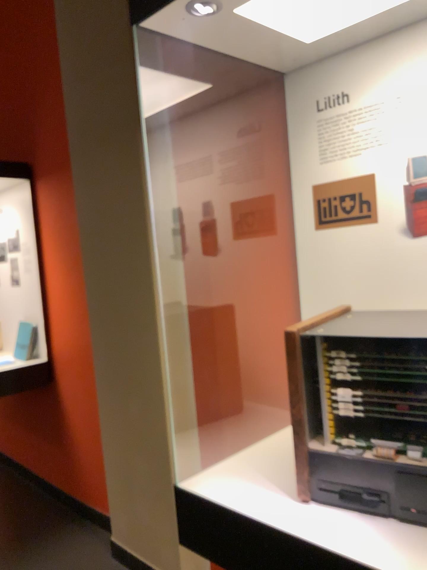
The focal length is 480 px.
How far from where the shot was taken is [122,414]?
2174 millimetres

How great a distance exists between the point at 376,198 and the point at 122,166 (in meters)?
1.08

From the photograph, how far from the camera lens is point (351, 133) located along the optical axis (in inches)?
53.7

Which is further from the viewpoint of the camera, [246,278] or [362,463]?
[246,278]

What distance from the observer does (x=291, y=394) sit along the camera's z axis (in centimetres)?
103

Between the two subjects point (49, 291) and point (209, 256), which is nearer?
point (209, 256)

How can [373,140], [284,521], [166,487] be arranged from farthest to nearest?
1. [166,487]
2. [373,140]
3. [284,521]

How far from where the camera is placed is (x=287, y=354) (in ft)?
3.38

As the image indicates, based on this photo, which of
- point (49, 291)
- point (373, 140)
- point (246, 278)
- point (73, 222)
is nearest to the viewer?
point (373, 140)

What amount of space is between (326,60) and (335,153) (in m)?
0.27

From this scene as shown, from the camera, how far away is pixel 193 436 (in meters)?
2.06

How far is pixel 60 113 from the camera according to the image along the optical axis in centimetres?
261

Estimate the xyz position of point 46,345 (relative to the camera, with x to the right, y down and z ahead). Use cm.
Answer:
(-107, 43, 310)

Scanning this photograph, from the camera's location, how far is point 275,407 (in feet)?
5.53

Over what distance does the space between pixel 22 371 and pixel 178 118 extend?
1805 mm

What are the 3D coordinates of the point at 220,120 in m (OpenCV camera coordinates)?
(0.03, -0.59, 1.78)

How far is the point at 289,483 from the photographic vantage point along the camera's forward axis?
3.67ft

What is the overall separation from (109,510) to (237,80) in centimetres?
203

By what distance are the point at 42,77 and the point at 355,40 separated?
1.96 meters

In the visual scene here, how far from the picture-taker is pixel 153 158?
6.54 ft

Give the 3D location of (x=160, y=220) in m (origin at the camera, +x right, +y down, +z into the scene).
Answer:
(-0.21, -0.24, 1.96)

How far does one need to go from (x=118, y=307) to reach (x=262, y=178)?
888mm
